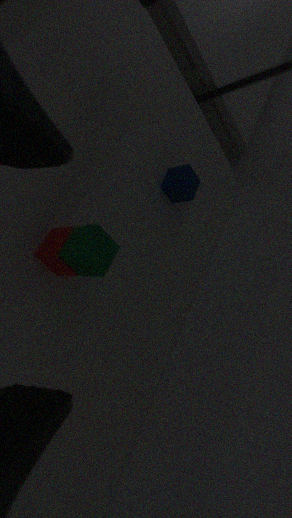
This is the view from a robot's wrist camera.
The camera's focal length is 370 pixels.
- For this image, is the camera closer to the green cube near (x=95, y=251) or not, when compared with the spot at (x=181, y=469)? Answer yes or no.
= yes
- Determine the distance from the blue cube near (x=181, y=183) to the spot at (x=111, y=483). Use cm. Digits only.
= 54.1
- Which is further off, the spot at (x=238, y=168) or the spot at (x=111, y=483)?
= spot at (x=238, y=168)
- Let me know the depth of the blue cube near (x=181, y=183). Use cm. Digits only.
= 67.6
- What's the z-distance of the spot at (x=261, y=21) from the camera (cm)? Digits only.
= 100.3
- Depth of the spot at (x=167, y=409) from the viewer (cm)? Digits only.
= 66.9
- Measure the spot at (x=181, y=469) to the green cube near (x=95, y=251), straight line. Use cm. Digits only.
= 38.7
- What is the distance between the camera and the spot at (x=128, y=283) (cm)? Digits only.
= 65.8
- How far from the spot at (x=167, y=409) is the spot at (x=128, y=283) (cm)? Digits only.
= 24.1
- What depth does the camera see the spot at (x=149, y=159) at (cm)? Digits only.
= 69.4
